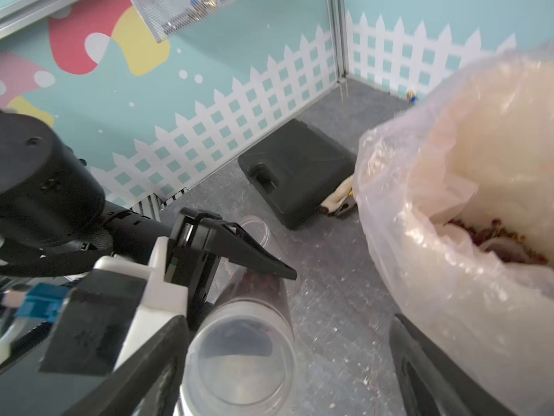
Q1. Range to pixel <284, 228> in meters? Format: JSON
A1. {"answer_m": 0.508}

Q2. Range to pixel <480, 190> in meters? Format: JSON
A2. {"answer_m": 0.269}

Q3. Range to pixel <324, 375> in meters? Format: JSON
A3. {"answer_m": 0.345}

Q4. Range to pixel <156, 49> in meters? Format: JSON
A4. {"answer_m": 0.534}

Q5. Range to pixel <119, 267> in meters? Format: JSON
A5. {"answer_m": 0.120}

